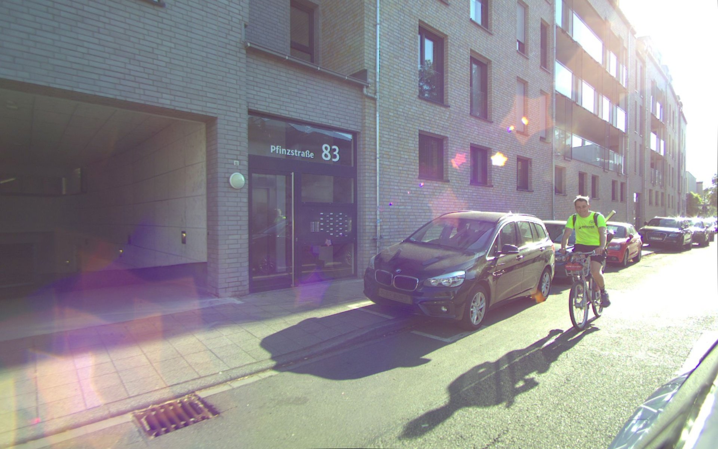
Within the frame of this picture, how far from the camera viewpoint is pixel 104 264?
13.2m

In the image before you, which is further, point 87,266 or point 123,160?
point 87,266

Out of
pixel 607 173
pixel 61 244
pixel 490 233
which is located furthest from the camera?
pixel 607 173

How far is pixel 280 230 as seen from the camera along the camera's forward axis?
932cm

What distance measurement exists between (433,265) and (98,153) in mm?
12238

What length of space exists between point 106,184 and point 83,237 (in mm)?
3316

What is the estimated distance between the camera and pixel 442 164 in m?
11.1

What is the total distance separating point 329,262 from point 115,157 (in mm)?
7784

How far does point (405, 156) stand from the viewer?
9573 mm

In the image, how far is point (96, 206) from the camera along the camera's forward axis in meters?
13.7

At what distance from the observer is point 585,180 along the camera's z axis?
1963 centimetres

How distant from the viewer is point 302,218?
773 centimetres

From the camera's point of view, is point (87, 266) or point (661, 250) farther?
point (661, 250)

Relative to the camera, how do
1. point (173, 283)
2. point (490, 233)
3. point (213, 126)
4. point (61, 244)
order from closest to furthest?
1. point (490, 233)
2. point (213, 126)
3. point (173, 283)
4. point (61, 244)

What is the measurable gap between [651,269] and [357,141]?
376 inches

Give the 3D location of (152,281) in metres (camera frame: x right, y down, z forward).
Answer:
(-4.87, 1.42, 8.93)

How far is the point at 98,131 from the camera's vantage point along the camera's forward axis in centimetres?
918

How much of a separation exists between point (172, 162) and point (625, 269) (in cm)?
1263

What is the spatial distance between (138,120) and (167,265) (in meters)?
3.23

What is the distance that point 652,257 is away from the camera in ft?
47.4

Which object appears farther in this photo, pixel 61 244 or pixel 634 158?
pixel 634 158

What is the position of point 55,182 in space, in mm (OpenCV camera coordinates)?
(-13913, -1678, 17320)

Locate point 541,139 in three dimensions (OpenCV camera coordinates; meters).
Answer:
(7.76, -3.21, 15.38)
